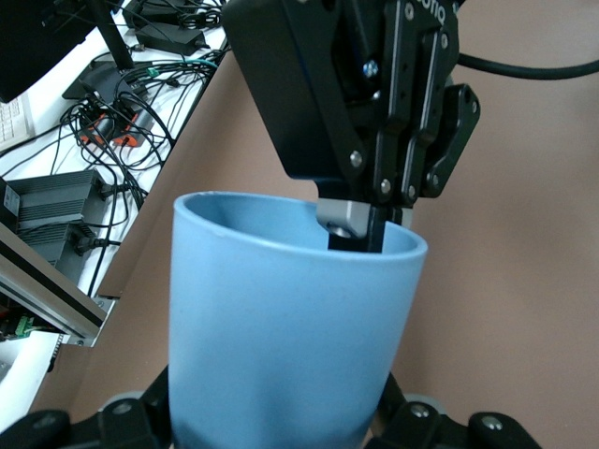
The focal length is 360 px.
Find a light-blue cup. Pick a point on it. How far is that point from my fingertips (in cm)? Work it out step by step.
Where the fingertips would meet: at (279, 365), depth ≈ 16.4 cm
Light-blue cup: at (287, 325), depth ≈ 8.6 cm
Forward = object depth - fingertip depth = 8.6 - 16.4 = -7.8 cm
Right of the fingertips ≈ 0.7 cm
Down from the fingertips ≈ -3.9 cm
Straight-line distance = sqrt(forward^2 + right^2 + down^2) = sqrt((-7.8)^2 + 0.7^2 + (-3.9)^2) = 8.7 cm
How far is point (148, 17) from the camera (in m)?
1.04
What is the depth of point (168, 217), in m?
0.64
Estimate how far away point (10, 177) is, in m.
0.72
